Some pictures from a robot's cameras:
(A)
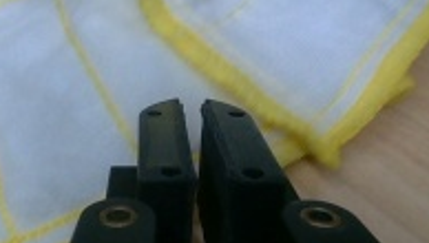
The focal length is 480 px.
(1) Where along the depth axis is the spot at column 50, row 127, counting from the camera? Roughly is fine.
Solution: 11 centimetres
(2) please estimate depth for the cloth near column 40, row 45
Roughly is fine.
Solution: 14 centimetres
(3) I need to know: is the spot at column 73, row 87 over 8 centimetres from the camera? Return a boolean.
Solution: True
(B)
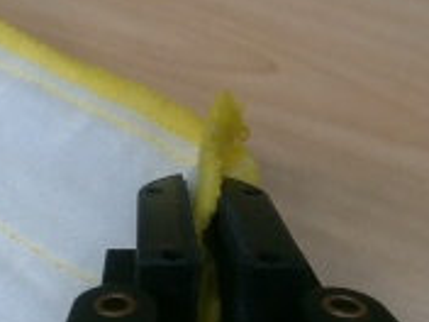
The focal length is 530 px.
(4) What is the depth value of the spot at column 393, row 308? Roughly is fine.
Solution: 13 centimetres
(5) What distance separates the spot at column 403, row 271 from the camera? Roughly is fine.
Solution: 13 centimetres
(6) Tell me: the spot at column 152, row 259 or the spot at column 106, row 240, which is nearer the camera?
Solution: The spot at column 152, row 259
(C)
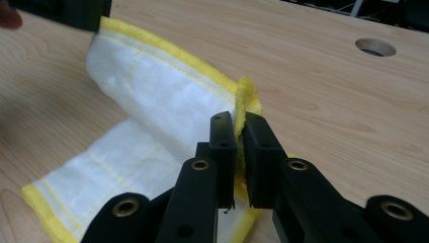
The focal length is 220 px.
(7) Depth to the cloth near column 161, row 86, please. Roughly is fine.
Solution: 12 centimetres
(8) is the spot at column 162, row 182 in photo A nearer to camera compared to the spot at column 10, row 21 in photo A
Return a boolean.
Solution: True
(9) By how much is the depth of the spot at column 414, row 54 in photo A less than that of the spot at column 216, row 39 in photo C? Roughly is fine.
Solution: 17 centimetres
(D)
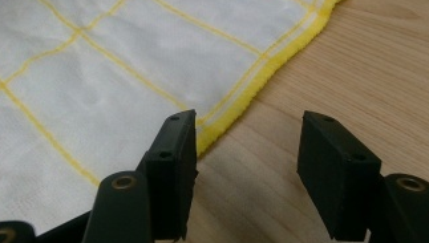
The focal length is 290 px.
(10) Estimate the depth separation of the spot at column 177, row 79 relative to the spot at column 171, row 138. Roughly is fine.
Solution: 6 centimetres
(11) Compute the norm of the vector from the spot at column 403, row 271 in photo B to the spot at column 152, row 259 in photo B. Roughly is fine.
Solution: 8 centimetres
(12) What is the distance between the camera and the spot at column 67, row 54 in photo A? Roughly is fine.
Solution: 13 centimetres
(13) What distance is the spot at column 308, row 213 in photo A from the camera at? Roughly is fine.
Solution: 7 centimetres
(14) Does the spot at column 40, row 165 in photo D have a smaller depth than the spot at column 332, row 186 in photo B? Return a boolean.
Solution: True
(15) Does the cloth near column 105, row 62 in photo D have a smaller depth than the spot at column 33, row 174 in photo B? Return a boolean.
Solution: False
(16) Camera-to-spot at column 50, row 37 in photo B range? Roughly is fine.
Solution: 17 centimetres
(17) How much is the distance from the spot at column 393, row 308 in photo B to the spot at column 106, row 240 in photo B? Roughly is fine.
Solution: 7 centimetres
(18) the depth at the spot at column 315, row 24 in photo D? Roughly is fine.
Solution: 15 centimetres
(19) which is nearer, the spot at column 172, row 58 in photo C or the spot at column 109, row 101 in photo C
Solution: The spot at column 172, row 58 in photo C
